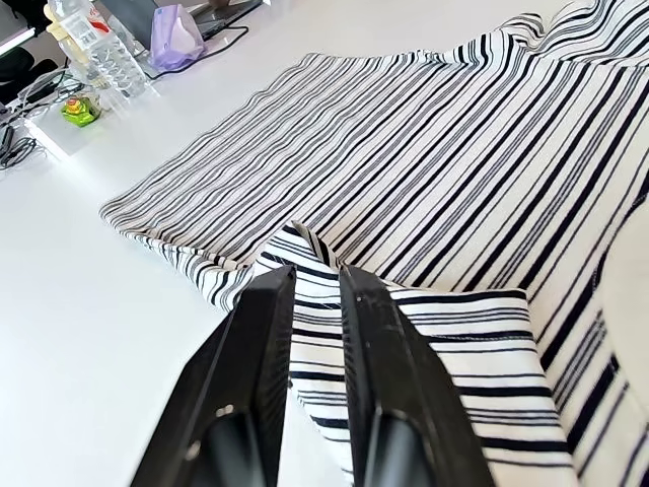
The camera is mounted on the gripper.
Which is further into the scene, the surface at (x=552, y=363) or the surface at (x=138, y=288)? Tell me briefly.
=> I think the surface at (x=138, y=288).
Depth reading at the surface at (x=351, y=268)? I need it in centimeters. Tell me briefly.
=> About 9.0 cm.
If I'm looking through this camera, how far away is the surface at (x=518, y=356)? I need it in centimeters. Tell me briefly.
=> 11.5 cm or so.
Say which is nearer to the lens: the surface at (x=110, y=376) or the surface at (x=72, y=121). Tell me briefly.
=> Pretty sure it's the surface at (x=110, y=376).
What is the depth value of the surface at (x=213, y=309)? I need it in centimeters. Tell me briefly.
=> 19.4 cm, roughly.
